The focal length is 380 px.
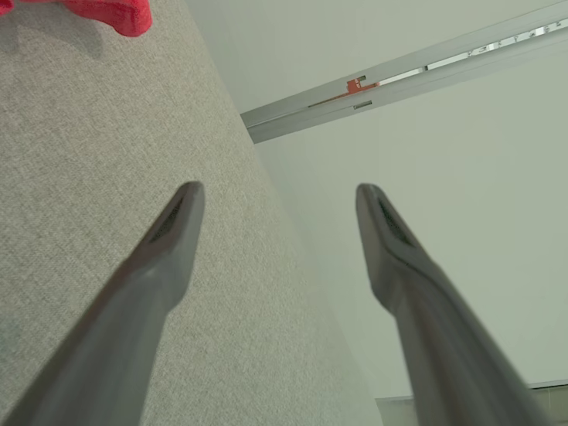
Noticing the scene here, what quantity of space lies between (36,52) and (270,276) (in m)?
0.28

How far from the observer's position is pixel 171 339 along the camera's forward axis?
0.22m

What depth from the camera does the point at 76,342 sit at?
6.2cm

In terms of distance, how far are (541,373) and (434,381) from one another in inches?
49.29

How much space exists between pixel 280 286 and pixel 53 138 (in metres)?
0.28

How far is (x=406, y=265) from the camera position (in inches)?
3.11

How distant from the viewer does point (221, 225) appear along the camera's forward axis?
0.31m

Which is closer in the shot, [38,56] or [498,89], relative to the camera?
[38,56]

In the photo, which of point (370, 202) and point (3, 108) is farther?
point (3, 108)

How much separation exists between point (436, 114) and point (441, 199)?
0.19 metres

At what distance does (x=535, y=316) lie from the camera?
93.6 cm

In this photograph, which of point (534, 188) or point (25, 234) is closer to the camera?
point (25, 234)

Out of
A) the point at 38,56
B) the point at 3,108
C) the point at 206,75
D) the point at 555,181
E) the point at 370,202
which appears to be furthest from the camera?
the point at 555,181

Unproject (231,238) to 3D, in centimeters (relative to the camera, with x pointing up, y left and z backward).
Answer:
(-2.1, 4.4, -32.1)

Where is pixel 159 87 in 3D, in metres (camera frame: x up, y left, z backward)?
(0.091, 0.090, -0.264)

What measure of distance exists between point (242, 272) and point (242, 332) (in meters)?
0.05

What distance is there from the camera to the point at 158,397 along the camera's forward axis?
209mm

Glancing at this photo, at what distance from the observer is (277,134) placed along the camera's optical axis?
2.472 feet

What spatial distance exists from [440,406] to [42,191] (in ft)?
0.56

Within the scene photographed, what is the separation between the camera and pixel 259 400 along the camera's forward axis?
12.25 inches

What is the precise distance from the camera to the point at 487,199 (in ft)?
2.57

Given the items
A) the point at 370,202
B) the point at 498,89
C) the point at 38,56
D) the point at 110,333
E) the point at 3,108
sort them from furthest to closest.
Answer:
the point at 498,89, the point at 38,56, the point at 3,108, the point at 370,202, the point at 110,333

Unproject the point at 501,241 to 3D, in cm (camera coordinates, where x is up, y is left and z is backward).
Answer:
(-6.0, -46.4, -83.3)
